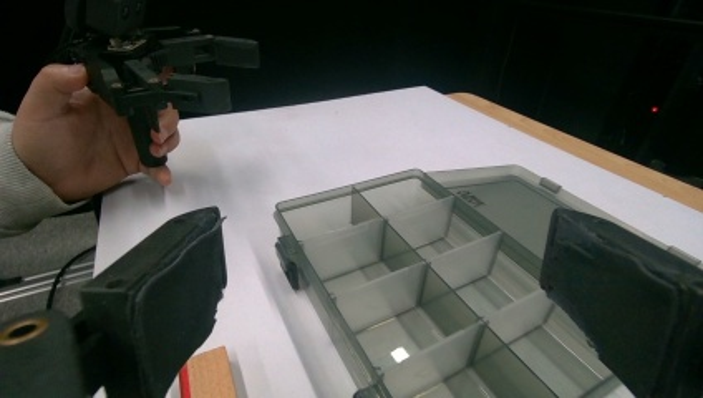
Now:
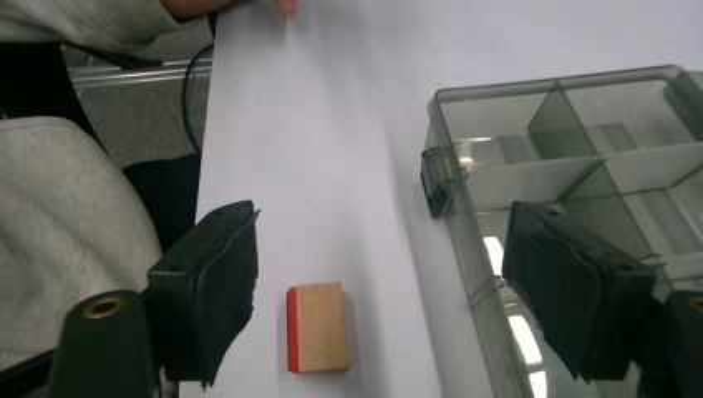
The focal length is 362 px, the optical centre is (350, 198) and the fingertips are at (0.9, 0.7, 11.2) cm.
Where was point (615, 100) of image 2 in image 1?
[397, 195]
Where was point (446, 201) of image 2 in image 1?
[297, 270]
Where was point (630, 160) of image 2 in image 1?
[405, 217]
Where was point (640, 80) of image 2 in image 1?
[403, 179]
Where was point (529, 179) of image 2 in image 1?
[350, 244]
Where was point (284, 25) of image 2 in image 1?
[162, 192]
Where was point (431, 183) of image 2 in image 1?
[284, 260]
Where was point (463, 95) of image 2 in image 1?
[295, 204]
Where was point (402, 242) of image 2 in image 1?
[274, 314]
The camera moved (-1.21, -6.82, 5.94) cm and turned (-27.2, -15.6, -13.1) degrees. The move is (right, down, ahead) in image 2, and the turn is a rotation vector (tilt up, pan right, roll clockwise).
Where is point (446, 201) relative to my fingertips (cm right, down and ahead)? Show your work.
In image 1: (297, 270)
Lens distortion: small
Without the rotation = (297, 270) rotated by (27.2, 15.6, 13.1) degrees = (402, 92)
Parallax in y = 92 - 201 = -109 px
Pixels from centre = 92 - 198 = -106 px
Depth = (focal length × move down - pixels from centre × move ahead) / parallax = (362 × (-6.82) - (-106) × 5.94) / (-109) = (-2468.84 - (-629.64)) / (-109) = -1839.2 / (-109) = 16.9 cm
Right of the camera = (x - centre x) × depth / focal length = (446 - 350) × 16.9 / 362 = 4.5 cm
Down from the camera = (y - centre y) × depth / focal length = (201 - 198) × 16.9 / 362 = 0.1 cm
From the fingertips = (right, down, depth) - fingertips = (4.5, 0.1, 16.9) - (0.9, 0.7, 11.2) = (3.6, -0.6, 5.7) cm
Between the fingers? no
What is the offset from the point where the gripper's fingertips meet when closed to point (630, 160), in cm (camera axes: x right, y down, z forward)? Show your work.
In image 1: (405, 217)
Lens distortion: small
Without the rotation = (405, 217) rotated by (27.2, 15.6, 13.1) degrees = (539, 57)
Parallax in y = 57 - 160 = -103 px
Pixels from centre = 57 - 198 = -141 px
Depth = (focal length × move down - pixels from centre × move ahead) / parallax = (362 × (-6.82) - (-141) × 5.94) / (-103) = (-2468.84 - (-837.54)) / (-103) = -1631.3 / (-103) = 15.8 cm
Right of the camera ≈ 12.4 cm
Down from the camera ≈ -1.7 cm
From the fingertips = (right, down, depth) - fingertips = (12.4, -1.7, 15.8) - (0.9, 0.7, 11.2) = (11.5, -2.4, 4.6) cm
Between the fingers? no
